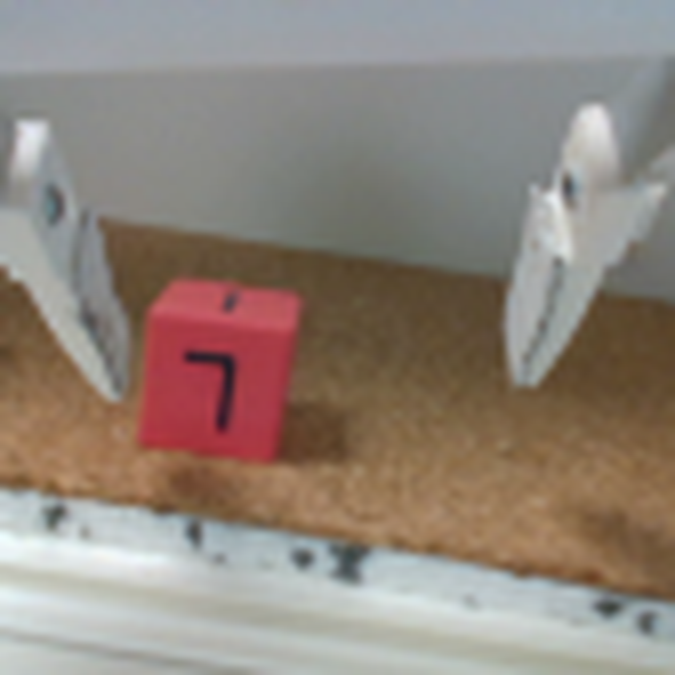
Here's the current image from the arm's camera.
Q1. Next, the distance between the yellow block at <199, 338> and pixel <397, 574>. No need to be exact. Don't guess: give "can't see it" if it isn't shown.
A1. can't see it

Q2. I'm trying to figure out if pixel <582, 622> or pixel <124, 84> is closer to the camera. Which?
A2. pixel <582, 622>

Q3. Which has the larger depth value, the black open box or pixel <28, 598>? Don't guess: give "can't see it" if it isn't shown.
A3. can't see it

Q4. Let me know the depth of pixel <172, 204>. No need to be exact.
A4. 43 cm

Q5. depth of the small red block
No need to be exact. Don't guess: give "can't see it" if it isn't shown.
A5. 19 cm

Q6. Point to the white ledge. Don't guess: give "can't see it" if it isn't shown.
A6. <325, 542>

